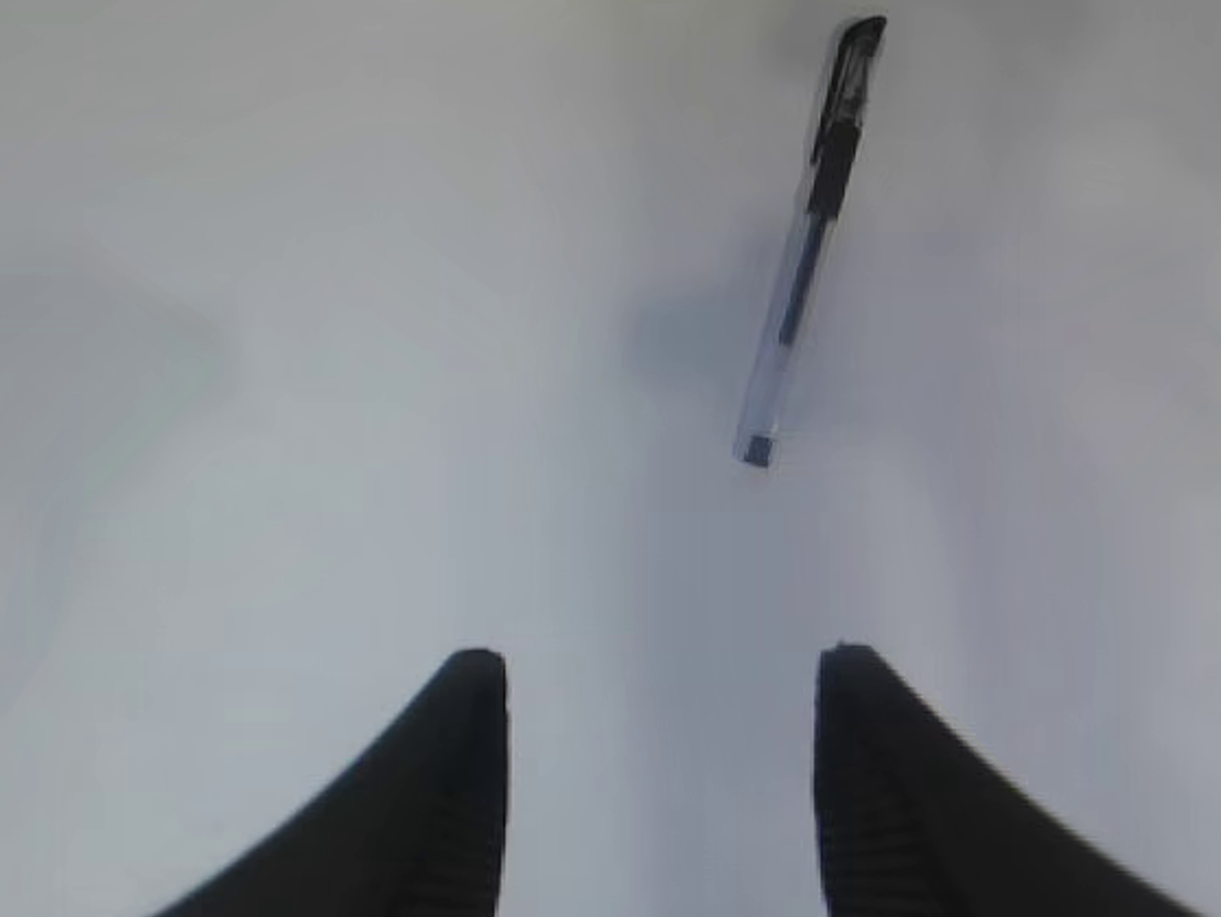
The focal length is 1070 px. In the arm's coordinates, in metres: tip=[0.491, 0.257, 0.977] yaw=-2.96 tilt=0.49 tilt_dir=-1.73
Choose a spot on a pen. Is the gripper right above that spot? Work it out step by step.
Pen: at (845, 103)
Going straight down, the gripper lands at: (532, 611)
Error right in the image ≈ 0.096 m
Error up in the image ≈ 0.160 m
Image right, in the arm's axes = (cos(yaw), sin(yaw)) = (cos(-2.96), sin(-2.96)) = (-0.984, -0.181)
Image up, in the arm's axes = (-sin(yaw), cos(yaw)) = (0.181, -0.984)
Move = error right · image right + error up · image up = 0.096 · (-0.984, -0.181) + 0.160 · (0.181, -0.984) = (-0.066, -0.175) m
Target = tip + move = (0.491, 0.257) + (-0.066, -0.175) = (0.425, 0.082) m
Distance to move = √((-0.066)² + (-0.175)²) = 0.187 m
Lined up (within 0.02 m)? 0.187 ≥ 0.02, so no
